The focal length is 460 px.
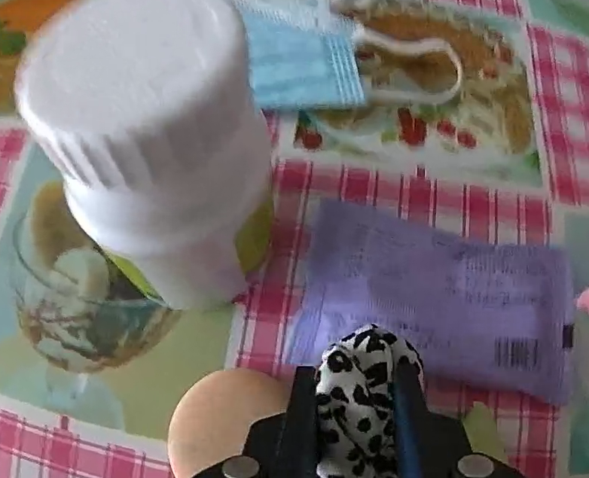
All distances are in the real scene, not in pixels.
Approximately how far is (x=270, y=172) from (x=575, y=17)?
0.829 ft

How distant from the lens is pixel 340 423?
4.34 inches

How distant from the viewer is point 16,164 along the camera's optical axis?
0.190m

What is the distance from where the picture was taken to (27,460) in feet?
0.462

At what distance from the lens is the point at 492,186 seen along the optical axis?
0.187 m

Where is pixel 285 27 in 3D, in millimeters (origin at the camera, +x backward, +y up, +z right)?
(-197, 97, -6)

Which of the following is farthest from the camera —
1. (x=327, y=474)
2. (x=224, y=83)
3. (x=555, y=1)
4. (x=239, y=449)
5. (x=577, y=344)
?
(x=555, y=1)

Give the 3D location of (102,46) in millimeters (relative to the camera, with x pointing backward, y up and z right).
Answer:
(-85, 40, -41)

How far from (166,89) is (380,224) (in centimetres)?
10.6

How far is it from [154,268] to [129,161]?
0.045m

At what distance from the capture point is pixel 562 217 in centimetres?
18.0

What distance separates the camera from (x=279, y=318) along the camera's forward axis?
166mm

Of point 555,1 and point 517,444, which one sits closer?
point 517,444

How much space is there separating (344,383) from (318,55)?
0.138 meters

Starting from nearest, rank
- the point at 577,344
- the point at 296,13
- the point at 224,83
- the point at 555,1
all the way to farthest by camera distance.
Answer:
the point at 224,83 < the point at 577,344 < the point at 296,13 < the point at 555,1

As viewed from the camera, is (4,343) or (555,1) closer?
(4,343)

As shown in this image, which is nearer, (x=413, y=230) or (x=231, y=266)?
(x=231, y=266)

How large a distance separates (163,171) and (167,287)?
5.7 centimetres

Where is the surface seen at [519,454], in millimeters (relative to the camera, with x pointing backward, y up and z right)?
(-141, -79, 80)

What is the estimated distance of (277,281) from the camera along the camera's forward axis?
17.2 cm

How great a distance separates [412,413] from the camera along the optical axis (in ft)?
0.318

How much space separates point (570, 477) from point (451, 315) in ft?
0.271

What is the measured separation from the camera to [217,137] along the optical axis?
92mm
